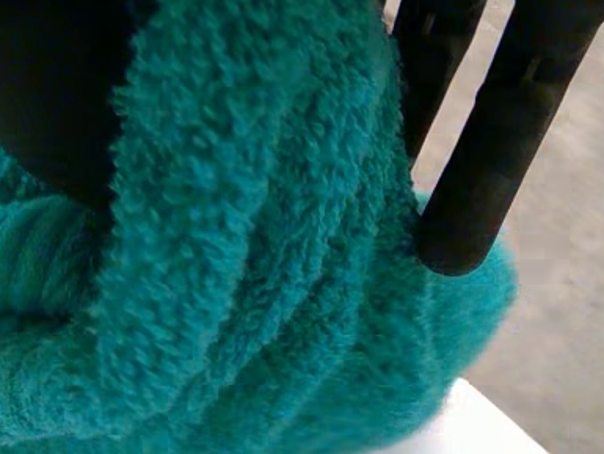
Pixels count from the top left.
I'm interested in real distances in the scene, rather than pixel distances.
For the log: distance between point [421, 176] and point [509, 435]? Use a full sentence.
The estimated distance from point [509, 435] to point [421, 176] is 0.304 m.
For the log: distance between point [523, 236] and point [518, 404]? Use a full sentence.
The estimated distance from point [518, 404] to point [523, 236] is 0.161 m.
For the log: distance between point [43, 87] and point [66, 139]? Use a full sentence.
The estimated distance from point [66, 139] to point [43, 87] is 0.009 m.
Depth of point [43, 87] from the viewer? Use a full sentence.
Point [43, 87] sits 0.070 m from the camera.
Depth estimate for point [523, 236], please. Use a full sentence.
Point [523, 236] appears at a camera distance of 0.549 m.
